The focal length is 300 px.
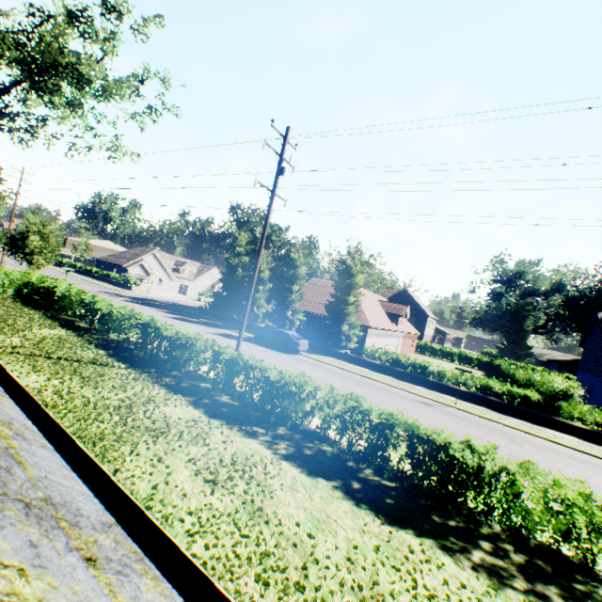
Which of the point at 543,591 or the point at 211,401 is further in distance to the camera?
the point at 211,401

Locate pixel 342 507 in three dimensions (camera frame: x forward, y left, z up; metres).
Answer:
(6.88, -0.96, -4.72)

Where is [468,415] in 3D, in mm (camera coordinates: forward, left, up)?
(17922, -9997, -6805)

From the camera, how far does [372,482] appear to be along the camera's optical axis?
27.0ft

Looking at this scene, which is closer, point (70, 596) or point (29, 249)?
point (70, 596)

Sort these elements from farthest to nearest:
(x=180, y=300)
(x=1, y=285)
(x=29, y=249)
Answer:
(x=180, y=300), (x=29, y=249), (x=1, y=285)

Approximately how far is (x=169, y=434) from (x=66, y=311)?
57.0 ft

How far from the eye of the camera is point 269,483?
23.2 ft

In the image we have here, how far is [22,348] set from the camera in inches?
472

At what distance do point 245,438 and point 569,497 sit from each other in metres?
7.82

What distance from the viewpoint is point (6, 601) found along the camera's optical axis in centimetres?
45

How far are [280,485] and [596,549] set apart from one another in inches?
283

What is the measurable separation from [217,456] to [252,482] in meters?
1.28

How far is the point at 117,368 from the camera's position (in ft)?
40.1

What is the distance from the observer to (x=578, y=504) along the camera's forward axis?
6.30m

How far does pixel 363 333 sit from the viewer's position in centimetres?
2828

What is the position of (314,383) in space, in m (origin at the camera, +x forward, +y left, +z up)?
(10.66, -0.48, -2.92)

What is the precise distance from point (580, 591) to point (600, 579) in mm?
536

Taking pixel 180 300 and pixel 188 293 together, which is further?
pixel 188 293

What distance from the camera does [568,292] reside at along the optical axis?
174 ft

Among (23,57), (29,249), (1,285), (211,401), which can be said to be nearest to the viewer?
(211,401)

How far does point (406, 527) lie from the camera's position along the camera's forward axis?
6.71 m

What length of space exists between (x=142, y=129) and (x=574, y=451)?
36506 mm
